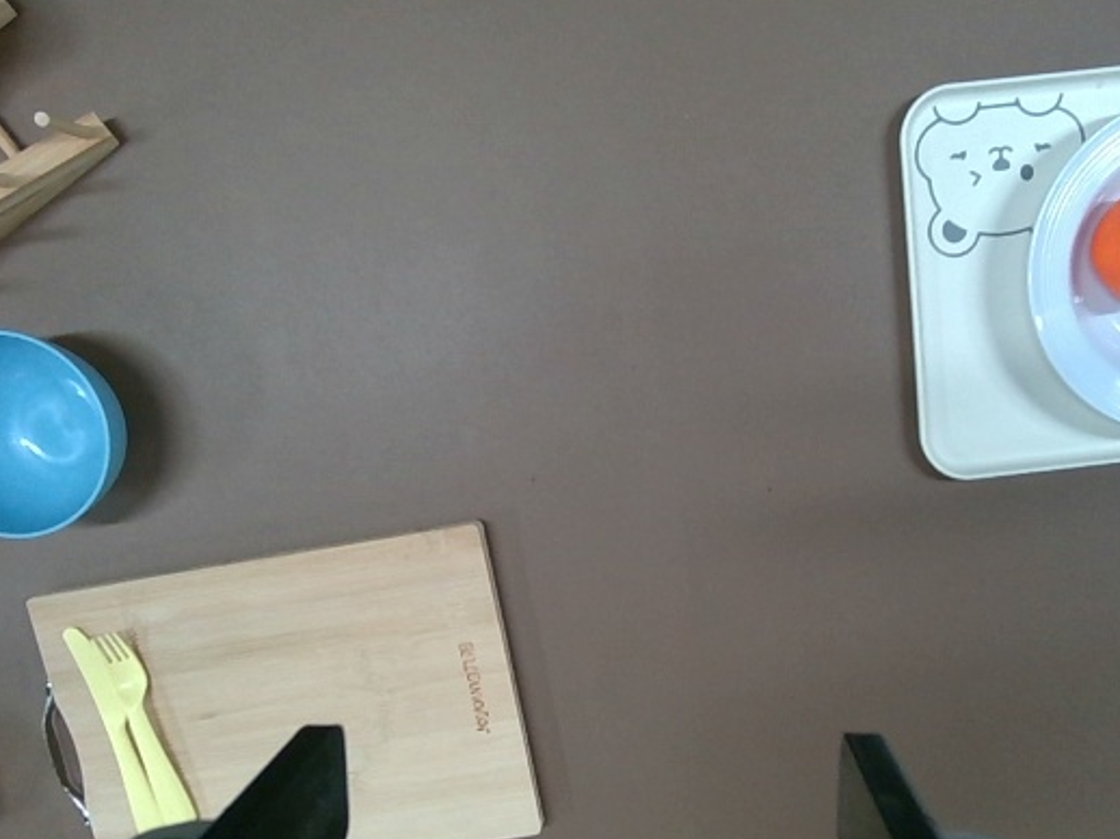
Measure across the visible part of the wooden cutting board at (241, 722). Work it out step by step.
Actual size ≈ 32.3 cm
Opposite edges: (78, 750), (511, 677)
Size in the image = √((511 − 78)² + (750 − 677)²) = 439 px
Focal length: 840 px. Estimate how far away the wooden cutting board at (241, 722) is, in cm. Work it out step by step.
Distance from the camera = focal length × actual size ÷ size in the image = 840 × 32.3 ÷ 439 = 61.8 cm
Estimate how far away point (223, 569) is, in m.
0.586
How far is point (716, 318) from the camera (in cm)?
57.9
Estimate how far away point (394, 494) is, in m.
0.594
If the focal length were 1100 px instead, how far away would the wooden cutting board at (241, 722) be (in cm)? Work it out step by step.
Distance from the camera = focal length × actual size ÷ size in the image = 1100 × 32.3 ÷ 439 = 80.9 cm
